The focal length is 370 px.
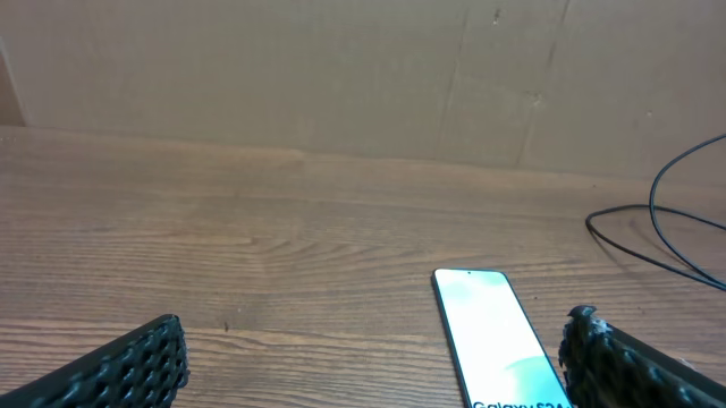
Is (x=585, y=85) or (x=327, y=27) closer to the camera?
(x=327, y=27)

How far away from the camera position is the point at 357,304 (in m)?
0.330

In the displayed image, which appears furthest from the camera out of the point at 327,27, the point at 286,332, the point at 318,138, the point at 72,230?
the point at 318,138

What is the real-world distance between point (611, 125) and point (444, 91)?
0.296 metres

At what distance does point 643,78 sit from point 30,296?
0.819 metres

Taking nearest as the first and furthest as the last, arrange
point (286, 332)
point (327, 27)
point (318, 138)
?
point (286, 332) → point (327, 27) → point (318, 138)

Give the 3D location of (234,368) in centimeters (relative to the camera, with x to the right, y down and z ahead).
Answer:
(-9.3, 11.8, 26.4)

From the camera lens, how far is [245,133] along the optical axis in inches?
23.84

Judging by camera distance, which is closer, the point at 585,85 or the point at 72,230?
the point at 72,230

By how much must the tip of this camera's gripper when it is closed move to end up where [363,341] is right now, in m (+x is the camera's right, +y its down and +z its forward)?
(0.001, 0.076, 0.200)

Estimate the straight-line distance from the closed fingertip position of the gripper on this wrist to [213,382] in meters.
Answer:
0.208

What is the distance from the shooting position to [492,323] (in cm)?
31.6

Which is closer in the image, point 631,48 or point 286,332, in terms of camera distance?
point 286,332

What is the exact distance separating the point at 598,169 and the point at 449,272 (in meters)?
0.458

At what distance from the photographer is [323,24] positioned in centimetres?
53.3

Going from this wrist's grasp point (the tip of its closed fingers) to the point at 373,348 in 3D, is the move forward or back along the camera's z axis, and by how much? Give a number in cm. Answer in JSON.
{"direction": "forward", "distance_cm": 19.6}

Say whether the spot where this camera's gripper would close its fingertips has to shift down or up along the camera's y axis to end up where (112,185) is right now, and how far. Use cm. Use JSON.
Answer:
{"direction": "up", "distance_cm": 5.8}

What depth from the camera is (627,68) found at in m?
0.572

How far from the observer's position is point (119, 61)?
54.9cm

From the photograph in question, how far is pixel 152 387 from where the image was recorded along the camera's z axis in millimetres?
81

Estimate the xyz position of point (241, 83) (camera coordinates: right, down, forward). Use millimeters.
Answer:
(-190, -188, 569)

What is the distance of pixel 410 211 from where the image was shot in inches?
18.87

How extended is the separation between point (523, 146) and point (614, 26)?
0.695ft

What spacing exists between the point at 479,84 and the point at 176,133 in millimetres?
495

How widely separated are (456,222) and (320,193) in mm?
181

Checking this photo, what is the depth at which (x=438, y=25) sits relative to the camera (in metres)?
0.536

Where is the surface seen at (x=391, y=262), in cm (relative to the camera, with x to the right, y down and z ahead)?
(2.9, 6.0, 38.6)
